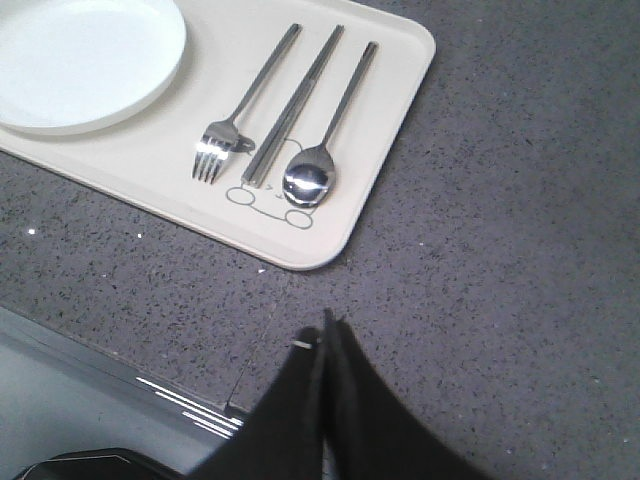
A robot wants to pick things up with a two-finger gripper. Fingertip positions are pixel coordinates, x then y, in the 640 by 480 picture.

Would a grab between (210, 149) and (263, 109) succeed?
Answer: No

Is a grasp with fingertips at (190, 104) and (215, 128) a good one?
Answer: No

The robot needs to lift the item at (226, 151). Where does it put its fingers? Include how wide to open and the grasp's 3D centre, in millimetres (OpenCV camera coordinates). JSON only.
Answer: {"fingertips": [[222, 110], [254, 124]], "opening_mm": 29, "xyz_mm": [-61, -87, 387]}

